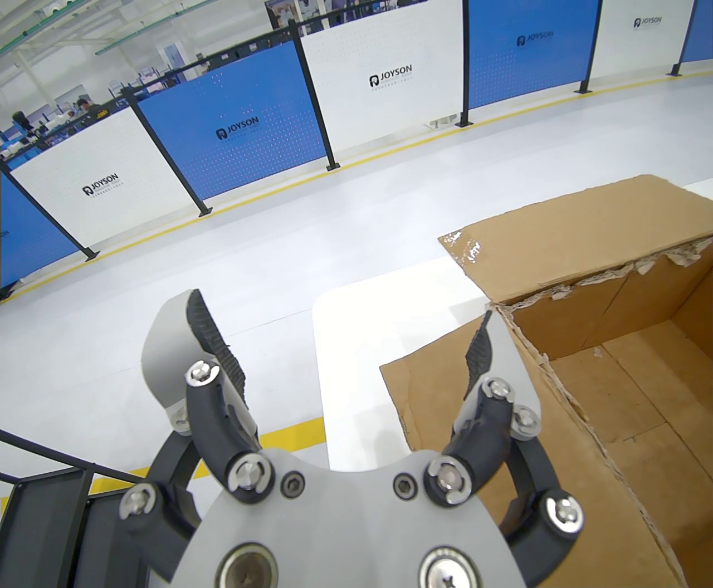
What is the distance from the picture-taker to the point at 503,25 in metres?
2.116

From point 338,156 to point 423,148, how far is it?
830mm

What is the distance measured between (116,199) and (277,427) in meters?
2.796

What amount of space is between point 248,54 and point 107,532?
3028 millimetres

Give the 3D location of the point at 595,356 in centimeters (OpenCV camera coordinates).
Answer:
(33.1, 7.5, 33.3)

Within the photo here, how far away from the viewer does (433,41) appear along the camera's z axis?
2129mm

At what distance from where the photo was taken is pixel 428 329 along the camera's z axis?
41.9 cm

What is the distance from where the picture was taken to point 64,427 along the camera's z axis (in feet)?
4.338

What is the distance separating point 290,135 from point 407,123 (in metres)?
1.130

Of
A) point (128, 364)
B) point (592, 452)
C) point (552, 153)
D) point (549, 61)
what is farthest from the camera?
point (549, 61)

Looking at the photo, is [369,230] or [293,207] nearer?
[369,230]

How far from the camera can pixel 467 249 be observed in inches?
11.52

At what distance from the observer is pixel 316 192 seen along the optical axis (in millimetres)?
2401

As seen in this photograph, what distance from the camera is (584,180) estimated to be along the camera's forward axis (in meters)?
1.689

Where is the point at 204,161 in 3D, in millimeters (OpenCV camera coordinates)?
(-1304, -1275, 2411)

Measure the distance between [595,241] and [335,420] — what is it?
357 millimetres

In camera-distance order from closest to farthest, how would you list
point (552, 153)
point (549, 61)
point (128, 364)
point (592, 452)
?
point (592, 452)
point (128, 364)
point (552, 153)
point (549, 61)

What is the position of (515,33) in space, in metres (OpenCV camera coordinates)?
(1.528, -2.387, 2.163)

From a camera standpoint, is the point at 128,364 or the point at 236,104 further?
the point at 236,104

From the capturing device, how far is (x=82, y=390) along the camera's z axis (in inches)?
58.07

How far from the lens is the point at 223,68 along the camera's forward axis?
200.5cm

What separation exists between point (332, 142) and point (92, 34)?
361.5 cm

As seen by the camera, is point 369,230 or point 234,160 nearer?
point 369,230
